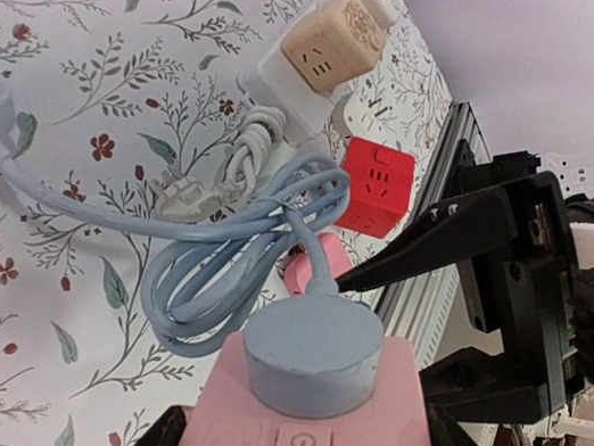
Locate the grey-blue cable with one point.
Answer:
(237,257)

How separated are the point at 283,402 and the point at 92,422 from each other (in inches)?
6.92

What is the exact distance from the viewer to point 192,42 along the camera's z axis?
0.266 metres

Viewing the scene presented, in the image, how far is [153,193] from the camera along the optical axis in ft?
0.778

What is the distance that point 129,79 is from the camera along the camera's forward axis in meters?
0.229

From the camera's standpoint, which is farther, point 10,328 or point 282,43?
point 282,43

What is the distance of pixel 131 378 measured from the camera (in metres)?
0.211

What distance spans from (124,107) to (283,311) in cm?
19.1

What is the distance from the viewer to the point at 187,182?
25.4 cm

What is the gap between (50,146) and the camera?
19.1 centimetres

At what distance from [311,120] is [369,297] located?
190mm

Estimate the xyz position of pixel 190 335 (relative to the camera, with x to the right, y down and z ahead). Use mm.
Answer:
(-46, 49, 160)

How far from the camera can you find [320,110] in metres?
0.315

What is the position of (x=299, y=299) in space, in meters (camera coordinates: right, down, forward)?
(0.001, 0.021, 0.107)

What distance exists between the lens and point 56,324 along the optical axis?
0.603 feet

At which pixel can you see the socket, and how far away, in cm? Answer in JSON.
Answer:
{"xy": [305, 439], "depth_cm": 7.7}

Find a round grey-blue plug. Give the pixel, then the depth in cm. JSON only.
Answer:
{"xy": [313, 354], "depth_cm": 8.6}

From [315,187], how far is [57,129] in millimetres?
155

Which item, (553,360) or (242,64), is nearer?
(553,360)

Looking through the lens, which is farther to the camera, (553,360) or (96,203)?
(96,203)
